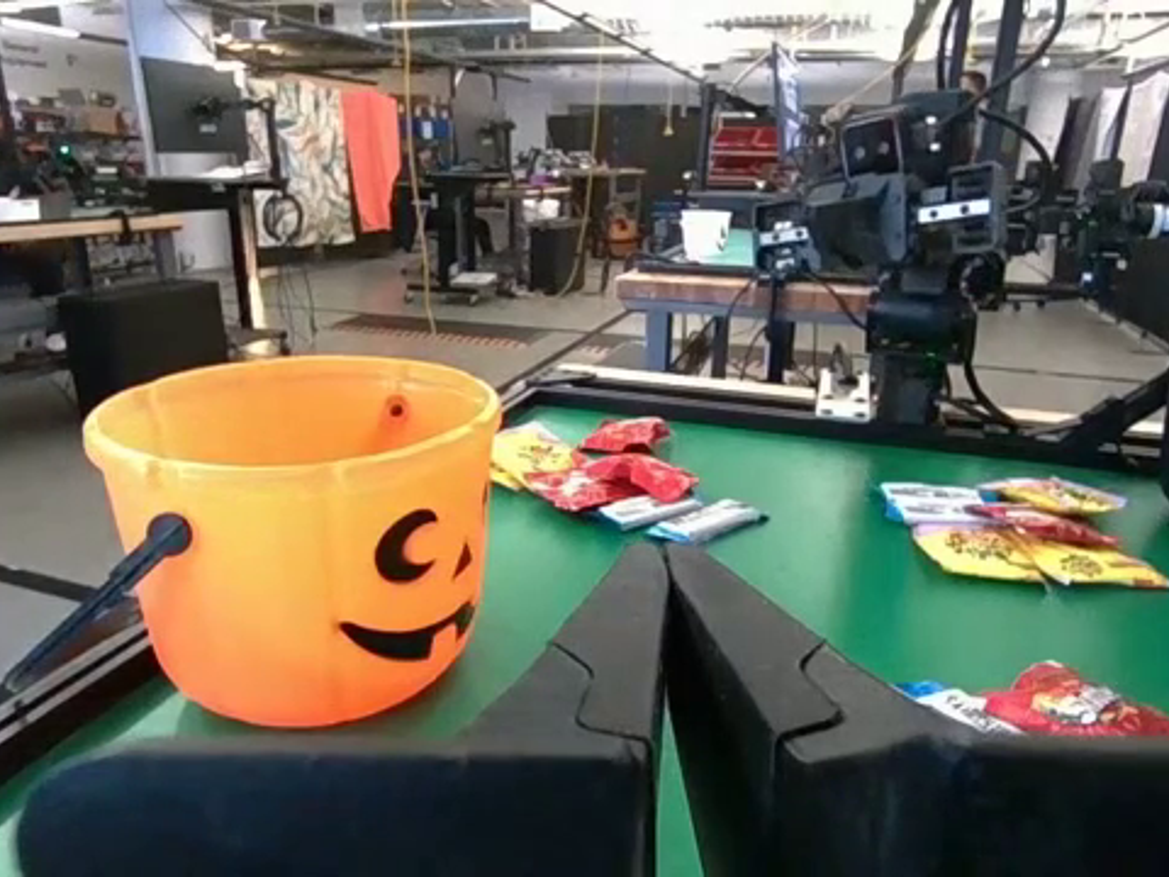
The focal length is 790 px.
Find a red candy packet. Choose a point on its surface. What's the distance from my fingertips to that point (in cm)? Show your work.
Where the fingertips would meet: pixel (670, 583), depth: about 11.0 cm
Red candy packet: pixel (631, 439), depth: about 69.0 cm
Forward = object depth - fingertip depth = 69.0 - 11.0 = 58.0 cm
Right of the fingertips: about 2.0 cm
Down from the fingertips: about -2.4 cm
Distance = sqrt(forward^2 + right^2 + down^2) = sqrt(58.0^2 + 2.0^2 + (-2.4)^2) = 58.1 cm
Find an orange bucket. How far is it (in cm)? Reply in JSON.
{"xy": [264, 610], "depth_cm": 30.0}
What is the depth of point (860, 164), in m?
0.58
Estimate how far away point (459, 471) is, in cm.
32.4
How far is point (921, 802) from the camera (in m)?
0.04
